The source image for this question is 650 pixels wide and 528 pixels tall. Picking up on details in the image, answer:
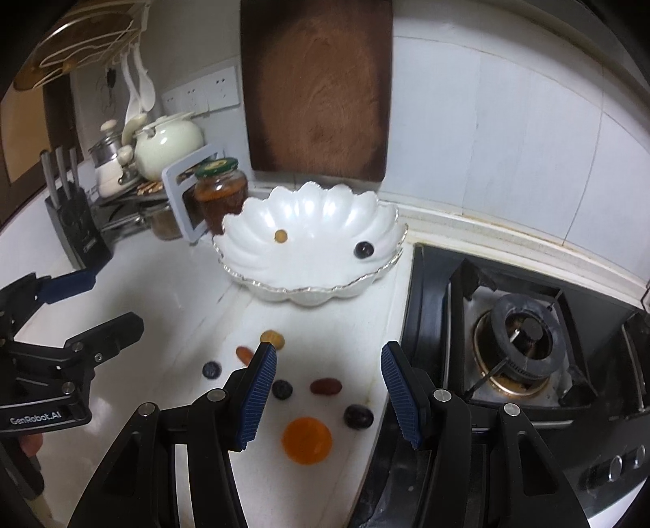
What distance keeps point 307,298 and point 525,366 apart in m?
0.26

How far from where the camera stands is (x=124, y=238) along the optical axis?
1.685 ft

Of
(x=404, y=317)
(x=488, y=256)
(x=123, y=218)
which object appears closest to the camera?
(x=404, y=317)

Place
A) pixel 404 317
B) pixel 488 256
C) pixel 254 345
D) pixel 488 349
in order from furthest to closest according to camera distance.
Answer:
pixel 488 256 → pixel 404 317 → pixel 254 345 → pixel 488 349

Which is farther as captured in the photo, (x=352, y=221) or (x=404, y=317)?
(x=352, y=221)

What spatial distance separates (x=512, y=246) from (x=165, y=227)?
0.71 m

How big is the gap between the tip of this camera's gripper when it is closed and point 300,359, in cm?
15.8

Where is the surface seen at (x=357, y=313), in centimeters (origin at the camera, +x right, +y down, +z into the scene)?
(3.8, 4.4, 32.0)

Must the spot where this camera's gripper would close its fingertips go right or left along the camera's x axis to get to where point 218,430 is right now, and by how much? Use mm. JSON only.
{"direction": "left", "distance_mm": 34}

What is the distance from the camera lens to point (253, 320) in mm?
316

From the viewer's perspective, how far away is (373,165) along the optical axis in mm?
381

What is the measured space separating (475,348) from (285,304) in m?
0.25

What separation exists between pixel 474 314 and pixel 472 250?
0.17m

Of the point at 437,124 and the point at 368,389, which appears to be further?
the point at 437,124

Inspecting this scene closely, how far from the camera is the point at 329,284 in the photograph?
0.35 m

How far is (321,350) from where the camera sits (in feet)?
0.93

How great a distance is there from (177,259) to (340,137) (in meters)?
0.37

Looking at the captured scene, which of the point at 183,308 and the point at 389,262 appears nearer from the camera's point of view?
the point at 389,262

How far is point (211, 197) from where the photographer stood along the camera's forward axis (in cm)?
37.6

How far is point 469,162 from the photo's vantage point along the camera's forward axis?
0.34 m

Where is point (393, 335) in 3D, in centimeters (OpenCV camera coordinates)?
(7.9, 6.8, 29.3)

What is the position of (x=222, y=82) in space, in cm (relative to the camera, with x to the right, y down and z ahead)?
(-21.6, -40.2, 35.9)

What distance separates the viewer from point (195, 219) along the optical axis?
0.43m

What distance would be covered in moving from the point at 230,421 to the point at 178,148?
1.646 feet

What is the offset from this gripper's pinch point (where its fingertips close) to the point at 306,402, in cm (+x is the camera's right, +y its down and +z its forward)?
(-2.3, 9.0, 10.7)

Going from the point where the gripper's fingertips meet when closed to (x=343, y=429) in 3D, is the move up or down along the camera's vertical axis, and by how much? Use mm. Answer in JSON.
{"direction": "down", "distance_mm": 110}

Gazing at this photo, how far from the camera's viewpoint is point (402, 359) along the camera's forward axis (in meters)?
0.10
